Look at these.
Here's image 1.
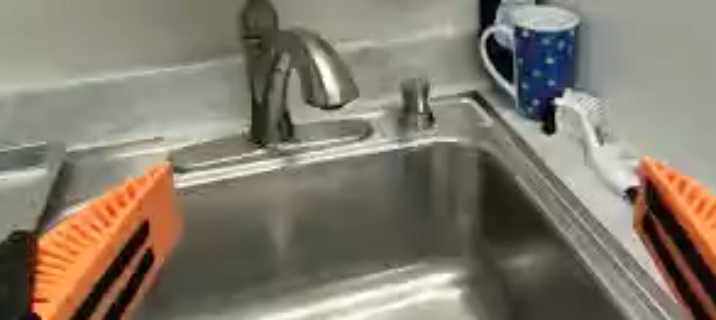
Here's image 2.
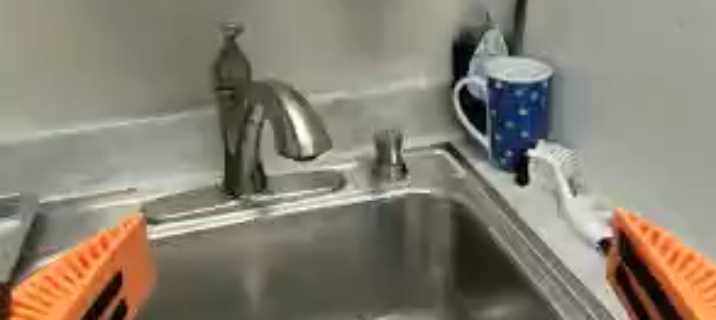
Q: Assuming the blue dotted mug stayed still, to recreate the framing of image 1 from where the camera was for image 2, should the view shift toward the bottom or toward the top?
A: toward the bottom
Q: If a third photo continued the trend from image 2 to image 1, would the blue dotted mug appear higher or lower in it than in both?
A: higher
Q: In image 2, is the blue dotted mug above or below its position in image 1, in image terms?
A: below
